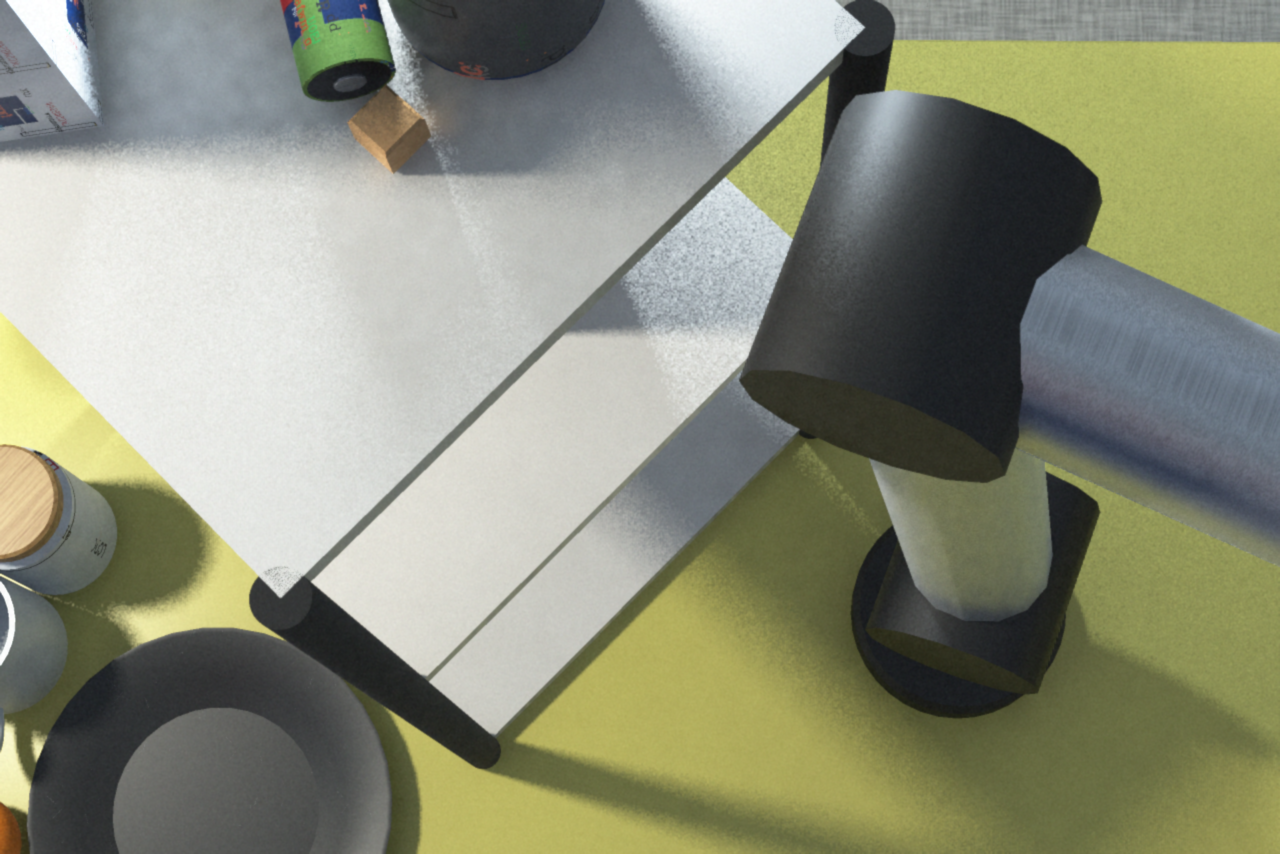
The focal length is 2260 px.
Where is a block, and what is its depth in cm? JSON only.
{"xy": [389, 129], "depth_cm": 77.2}
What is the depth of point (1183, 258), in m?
1.41
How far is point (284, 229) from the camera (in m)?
0.79
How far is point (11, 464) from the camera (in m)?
1.28
